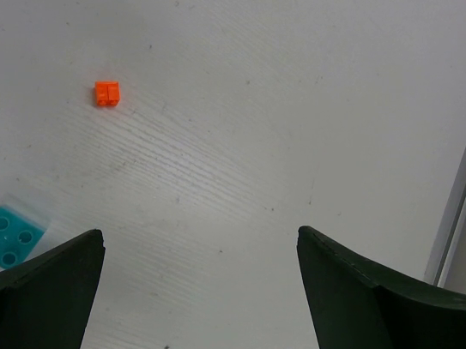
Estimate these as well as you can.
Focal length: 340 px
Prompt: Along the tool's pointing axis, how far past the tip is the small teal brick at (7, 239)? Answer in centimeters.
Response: 3.1 cm

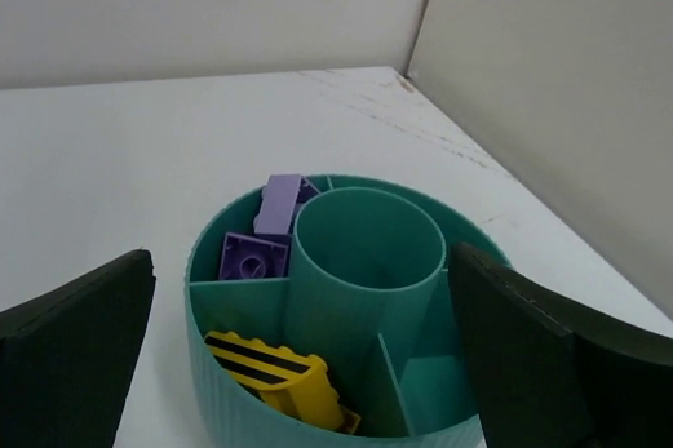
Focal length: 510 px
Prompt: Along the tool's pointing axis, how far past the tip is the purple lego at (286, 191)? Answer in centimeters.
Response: 7.9 cm

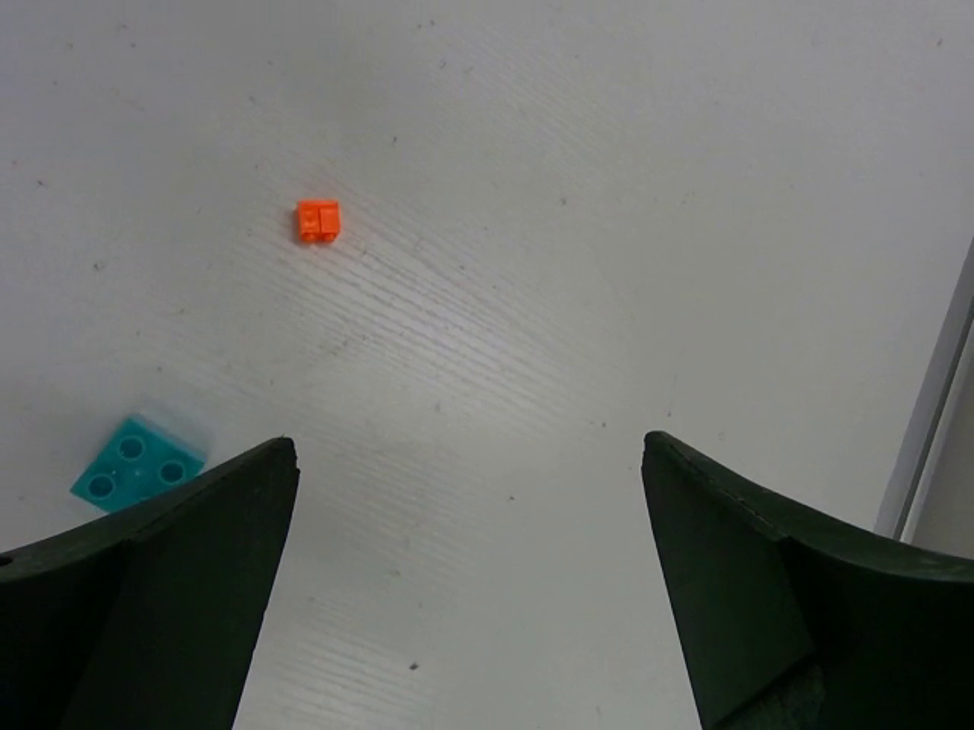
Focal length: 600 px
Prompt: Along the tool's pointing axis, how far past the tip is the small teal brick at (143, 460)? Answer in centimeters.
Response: 3.2 cm

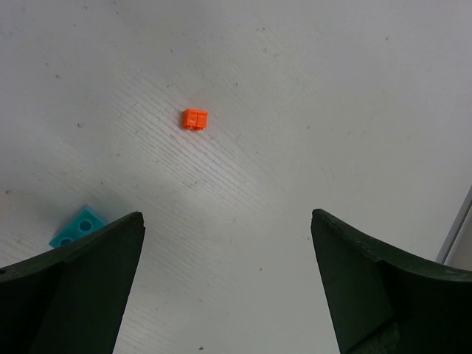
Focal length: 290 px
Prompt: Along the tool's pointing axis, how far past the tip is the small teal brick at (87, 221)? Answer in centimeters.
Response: 2.3 cm

